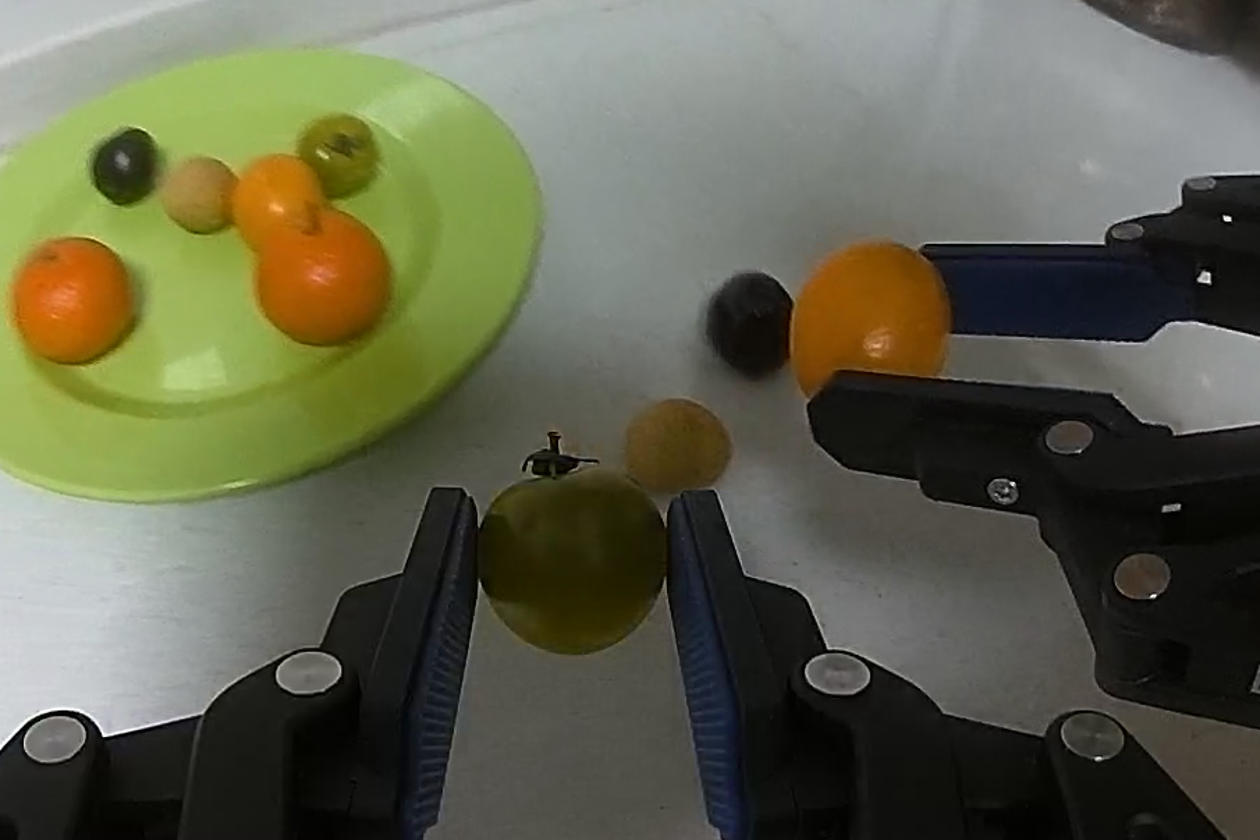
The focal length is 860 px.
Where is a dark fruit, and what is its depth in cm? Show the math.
Pixel: (749, 322)
Edges: (743, 377), (749, 270)
Size in the image = √((749 − 743)² + (377 − 270)²) = 107 px
True size ≈ 3.2 cm
Depth = focal length × true size ÷ size in the image = 860 × 3.2 ÷ 107 = 25.7 cm
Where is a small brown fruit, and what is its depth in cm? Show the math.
Pixel: (678, 443)
Edges: (624, 447), (731, 447)
Size in the image = 731 − 624 = 107 px
True size ≈ 2.8 cm
Depth = focal length × true size ÷ size in the image = 860 × 2.8 ÷ 107 = 22.5 cm
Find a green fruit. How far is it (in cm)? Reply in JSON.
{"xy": [572, 560], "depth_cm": 11.4}
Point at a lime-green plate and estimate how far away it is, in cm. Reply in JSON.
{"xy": [440, 130], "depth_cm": 31.0}
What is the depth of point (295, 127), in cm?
32.1
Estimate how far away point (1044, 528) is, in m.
0.099
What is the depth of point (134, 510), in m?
0.209
